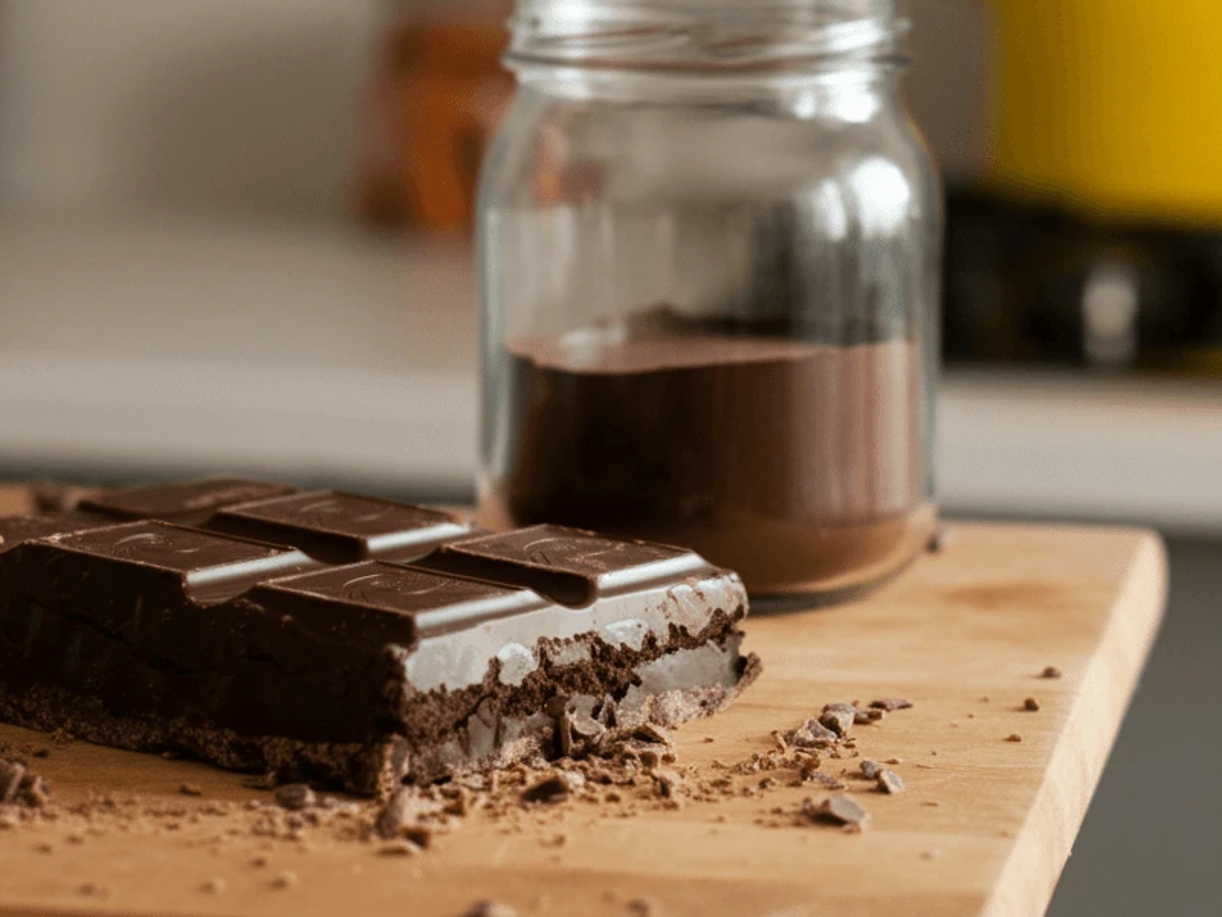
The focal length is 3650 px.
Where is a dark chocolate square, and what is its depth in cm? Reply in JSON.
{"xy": [391, 599], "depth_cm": 57.3}
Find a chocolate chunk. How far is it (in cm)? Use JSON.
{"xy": [313, 615], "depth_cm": 57.1}
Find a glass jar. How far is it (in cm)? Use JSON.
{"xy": [714, 275], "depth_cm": 65.4}
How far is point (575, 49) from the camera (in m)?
0.654
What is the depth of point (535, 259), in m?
0.666
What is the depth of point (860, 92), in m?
0.663
